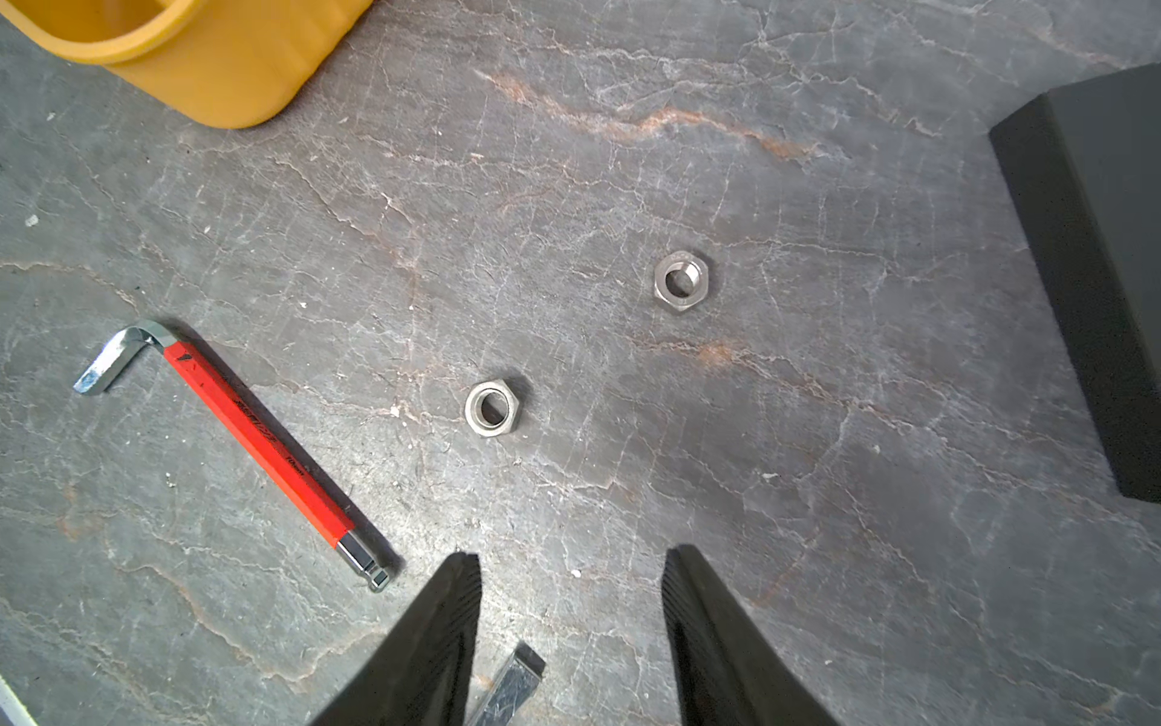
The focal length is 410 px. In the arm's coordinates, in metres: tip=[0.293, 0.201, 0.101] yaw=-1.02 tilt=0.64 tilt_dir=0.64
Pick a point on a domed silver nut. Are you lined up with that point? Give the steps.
Domed silver nut: at (683, 270)
Going straight down, the gripper lands at: (586, 509)
Gap right in the image: about 0.045 m
Gap up in the image: about 0.102 m
Image right, in the arm's axes = (cos(yaw), sin(yaw)) = (cos(-1.02), sin(-1.02)) = (0.523, -0.852)
Image up, in the arm's axes = (-sin(yaw), cos(yaw)) = (0.852, 0.523)
Move = gap right * image right + gap up * image up = 0.045 * (0.523, -0.852) + 0.102 * (0.852, 0.523) = (0.110, 0.015) m
Goal = tip + move = (0.293, 0.201) + (0.110, 0.015) = (0.403, 0.216) m
Length of the move = sqrt(0.110^2 + 0.015^2) = 0.111 m
Lined up (within 0.02 m)? 0.111 >= 0.02, so no
